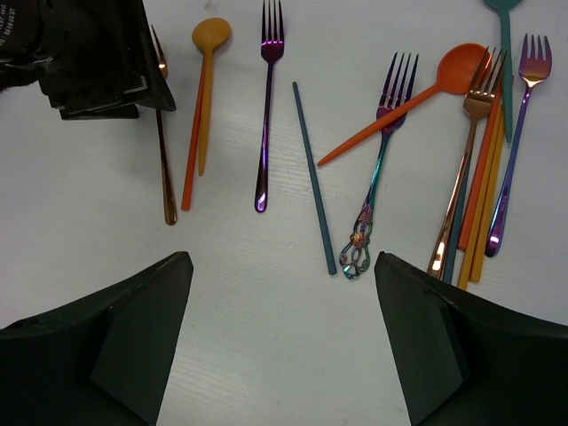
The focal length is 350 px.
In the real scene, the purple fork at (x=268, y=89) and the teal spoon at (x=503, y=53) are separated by 21.3 centimeters, point to point.
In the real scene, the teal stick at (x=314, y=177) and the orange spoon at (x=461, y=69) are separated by 16.2 centimeters, point to point.
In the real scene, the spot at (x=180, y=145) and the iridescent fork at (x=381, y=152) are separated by 19.1 centimeters, point to point.
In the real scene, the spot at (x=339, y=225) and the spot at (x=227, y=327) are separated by 13.0 centimeters, point to point.
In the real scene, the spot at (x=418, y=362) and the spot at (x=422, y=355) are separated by 0.5 centimeters, point to point.
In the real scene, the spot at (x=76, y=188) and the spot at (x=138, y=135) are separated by 8.4 centimeters, point to point.
